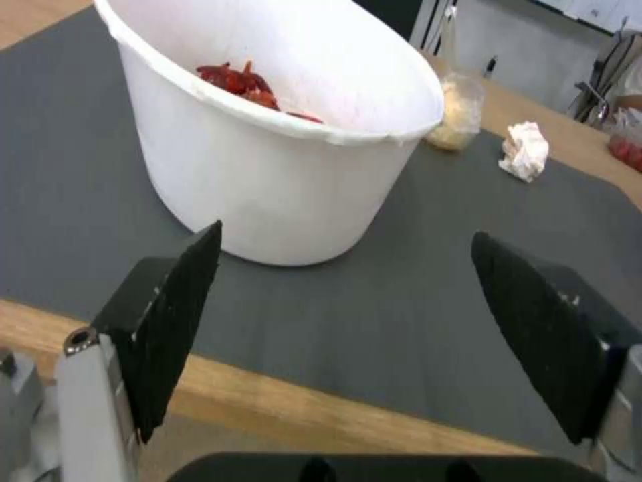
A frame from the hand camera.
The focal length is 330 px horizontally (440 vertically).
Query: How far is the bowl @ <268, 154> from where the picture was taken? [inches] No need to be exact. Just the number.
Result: 6
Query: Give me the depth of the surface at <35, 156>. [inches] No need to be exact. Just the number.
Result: 8
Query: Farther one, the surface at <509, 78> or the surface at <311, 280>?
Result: surface at <509, 78>
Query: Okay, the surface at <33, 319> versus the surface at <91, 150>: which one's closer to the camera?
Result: surface at <33, 319>
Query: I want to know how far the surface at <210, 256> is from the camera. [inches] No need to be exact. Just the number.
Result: 5
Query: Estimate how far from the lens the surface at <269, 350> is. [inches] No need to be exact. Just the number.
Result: 7
